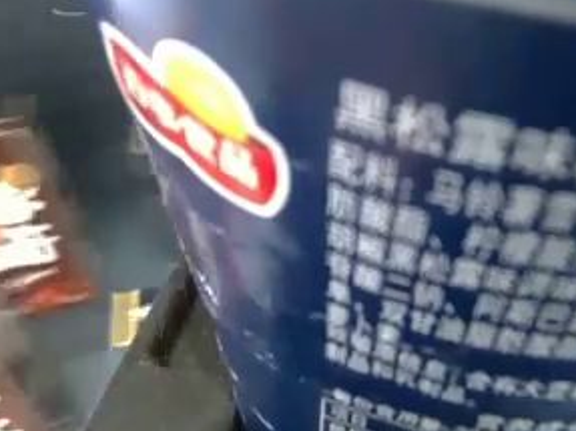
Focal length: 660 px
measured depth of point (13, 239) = 41 centimeters
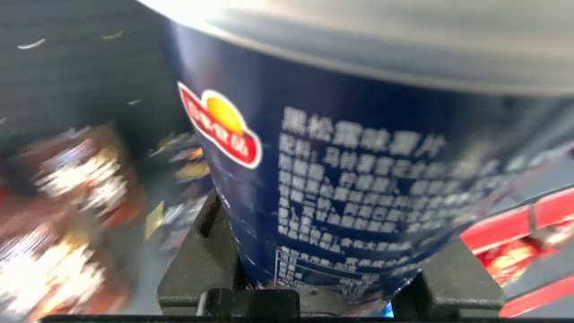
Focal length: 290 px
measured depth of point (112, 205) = 40 centimeters
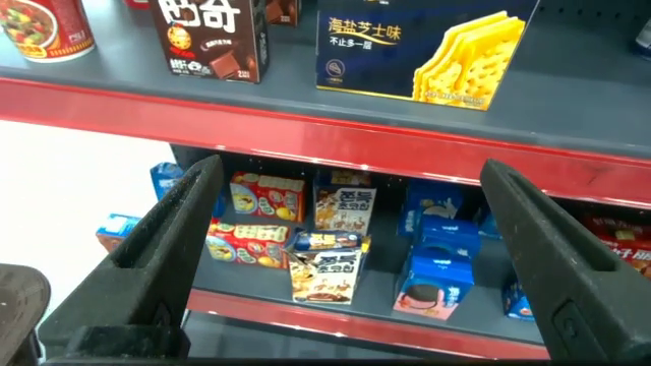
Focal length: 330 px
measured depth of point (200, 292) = 57 centimeters
